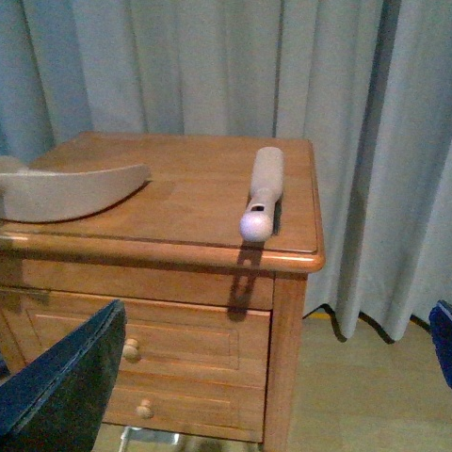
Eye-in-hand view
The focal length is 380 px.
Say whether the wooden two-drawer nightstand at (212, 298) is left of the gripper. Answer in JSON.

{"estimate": true}

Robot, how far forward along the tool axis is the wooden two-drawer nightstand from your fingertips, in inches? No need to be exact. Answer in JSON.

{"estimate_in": 11}

